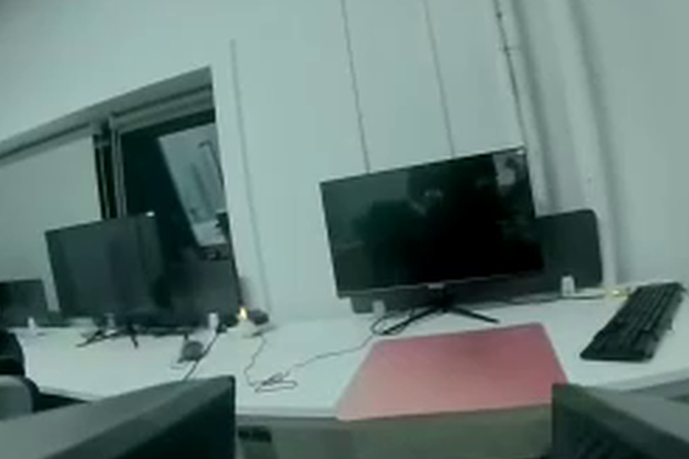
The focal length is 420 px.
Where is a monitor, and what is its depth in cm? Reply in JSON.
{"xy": [460, 219], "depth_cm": 120.9}
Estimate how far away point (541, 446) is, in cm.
142.0
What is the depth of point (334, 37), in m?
1.542
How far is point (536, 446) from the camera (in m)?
1.425
